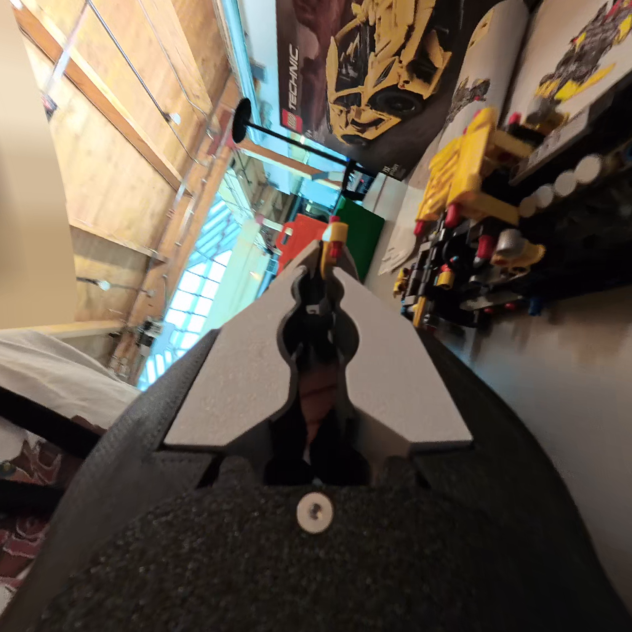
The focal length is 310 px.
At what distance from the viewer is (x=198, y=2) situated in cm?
387.5

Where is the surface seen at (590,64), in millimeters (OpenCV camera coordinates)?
(152, -139, 160)

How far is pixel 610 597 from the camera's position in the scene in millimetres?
45

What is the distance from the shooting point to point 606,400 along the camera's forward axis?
0.103 meters

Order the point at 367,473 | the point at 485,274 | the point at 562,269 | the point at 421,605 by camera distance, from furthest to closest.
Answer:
the point at 367,473 > the point at 485,274 > the point at 562,269 > the point at 421,605

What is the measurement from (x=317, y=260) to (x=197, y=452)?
0.378ft

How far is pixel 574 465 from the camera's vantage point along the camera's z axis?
0.107 m

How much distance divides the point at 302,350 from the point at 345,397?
0.425 feet

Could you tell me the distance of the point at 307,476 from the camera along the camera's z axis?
0.207 metres

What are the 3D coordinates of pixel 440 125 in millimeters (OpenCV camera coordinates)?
(182, -276, 427)

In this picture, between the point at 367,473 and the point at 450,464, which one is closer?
the point at 450,464

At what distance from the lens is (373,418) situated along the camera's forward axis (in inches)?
2.72

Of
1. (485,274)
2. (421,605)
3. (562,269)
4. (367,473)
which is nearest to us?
(421,605)

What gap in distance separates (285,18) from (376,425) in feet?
1.633

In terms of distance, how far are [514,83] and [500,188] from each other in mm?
198

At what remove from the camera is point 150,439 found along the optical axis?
6.7cm

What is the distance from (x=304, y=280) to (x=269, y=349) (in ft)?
0.141

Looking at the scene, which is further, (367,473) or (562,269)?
(367,473)

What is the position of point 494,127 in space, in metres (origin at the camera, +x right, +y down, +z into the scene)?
(0.072, -0.076, 0.118)

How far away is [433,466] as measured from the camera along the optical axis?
6.1cm

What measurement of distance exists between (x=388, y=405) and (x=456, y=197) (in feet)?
0.293

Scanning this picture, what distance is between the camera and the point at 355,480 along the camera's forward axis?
0.201 m

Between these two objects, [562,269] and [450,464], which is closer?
[450,464]
